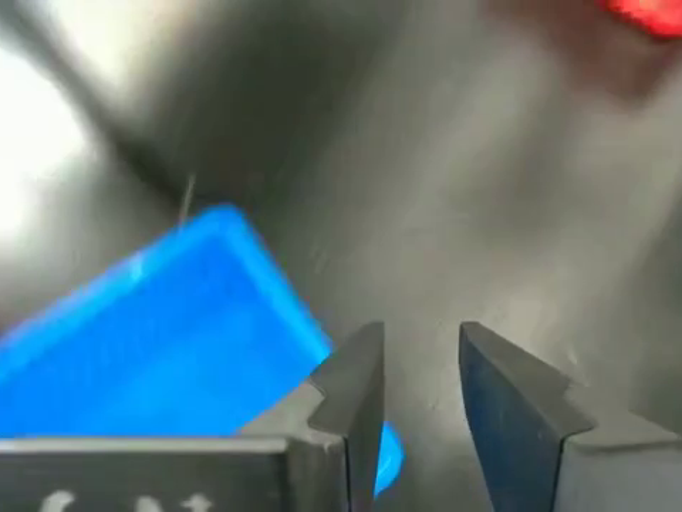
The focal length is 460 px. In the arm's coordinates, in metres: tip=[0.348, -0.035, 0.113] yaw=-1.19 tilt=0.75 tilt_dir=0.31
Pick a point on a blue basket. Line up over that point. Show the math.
Blue basket: at (181, 343)
Where the gripper would land: (392, 393)
Error right in the image ≈ -0.094 m
Error up in the image ≈ 0.020 m
Image right, in the arm's axes = (cos(yaw), sin(yaw)) = (cos(-1.19), sin(-1.19)) = (0.372, -0.928)
Image up, in the arm's axes = (-sin(yaw), cos(yaw)) = (0.928, 0.372)
Move = error right × image right + error up × image up = -0.094 × (0.372, -0.928) + 0.020 × (0.928, 0.372) = (-0.016, 0.095) m
Target = tip + move = (0.348, -0.035) + (-0.016, 0.095) = (0.332, 0.060) m
Length of the move = √((-0.016)² + 0.095²) = 0.096 m
Lined up before the move (within 0.02 m)? 0.096 ≥ 0.02, so no
